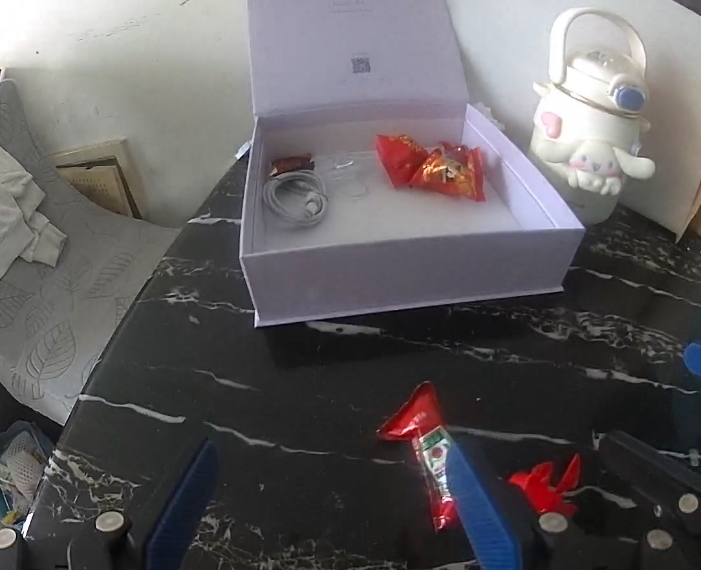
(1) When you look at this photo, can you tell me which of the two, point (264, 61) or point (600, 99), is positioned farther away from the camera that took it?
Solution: That would be point (264, 61).
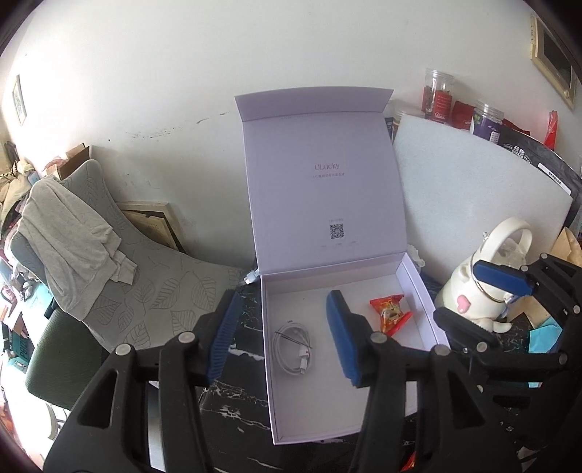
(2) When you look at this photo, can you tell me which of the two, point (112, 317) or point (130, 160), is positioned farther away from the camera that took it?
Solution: That would be point (130, 160).
